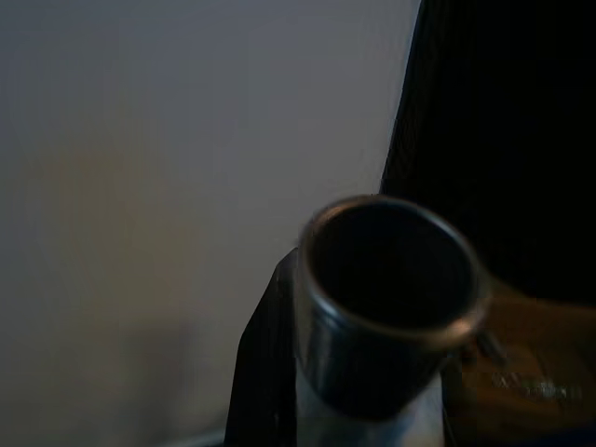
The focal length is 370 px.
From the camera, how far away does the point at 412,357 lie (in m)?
0.074

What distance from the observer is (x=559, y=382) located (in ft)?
2.943

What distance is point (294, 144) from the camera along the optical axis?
1.211 feet

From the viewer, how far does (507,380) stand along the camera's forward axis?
87.9 centimetres

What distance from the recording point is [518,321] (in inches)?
35.86

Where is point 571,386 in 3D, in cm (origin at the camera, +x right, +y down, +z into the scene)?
(67.3, 39.2, 89.1)

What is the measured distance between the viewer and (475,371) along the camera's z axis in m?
0.894

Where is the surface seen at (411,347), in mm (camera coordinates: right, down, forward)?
(23, 24, 72)

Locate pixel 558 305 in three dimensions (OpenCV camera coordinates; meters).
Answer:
(0.629, 0.192, 0.874)

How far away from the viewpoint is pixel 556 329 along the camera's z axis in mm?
912

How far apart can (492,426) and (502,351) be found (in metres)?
0.196

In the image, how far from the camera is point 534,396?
0.858m

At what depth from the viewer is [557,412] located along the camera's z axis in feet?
2.713
